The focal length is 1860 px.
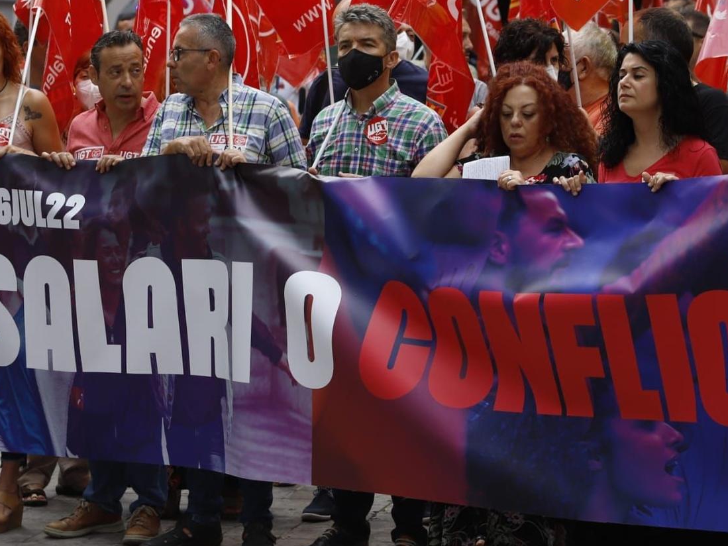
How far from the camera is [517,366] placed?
6.29m

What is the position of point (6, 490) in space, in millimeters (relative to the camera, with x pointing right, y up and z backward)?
(-1451, -879, -7608)

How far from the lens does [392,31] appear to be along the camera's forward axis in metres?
7.25

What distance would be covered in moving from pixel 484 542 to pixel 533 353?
0.81 meters

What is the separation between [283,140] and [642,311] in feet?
6.06

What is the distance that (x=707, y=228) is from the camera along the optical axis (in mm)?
5933

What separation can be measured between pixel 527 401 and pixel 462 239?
0.60 meters

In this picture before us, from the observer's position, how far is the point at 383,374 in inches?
258

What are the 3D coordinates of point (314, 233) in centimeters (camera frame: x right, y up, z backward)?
(-18, 14, -671)

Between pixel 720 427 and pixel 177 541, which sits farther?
pixel 177 541

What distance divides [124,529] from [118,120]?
66.6 inches

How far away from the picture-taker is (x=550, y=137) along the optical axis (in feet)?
21.5

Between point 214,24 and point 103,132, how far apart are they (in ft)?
3.05

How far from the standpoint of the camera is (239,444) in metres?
6.93

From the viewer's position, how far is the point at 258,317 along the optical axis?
6.84m

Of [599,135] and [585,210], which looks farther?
[599,135]

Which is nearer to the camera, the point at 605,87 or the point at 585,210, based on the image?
the point at 585,210

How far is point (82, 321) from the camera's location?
23.8 ft

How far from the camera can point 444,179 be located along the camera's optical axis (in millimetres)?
6474

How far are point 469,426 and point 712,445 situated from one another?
0.87 meters

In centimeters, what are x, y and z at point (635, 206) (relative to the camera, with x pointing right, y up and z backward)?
(89, 22, -608)
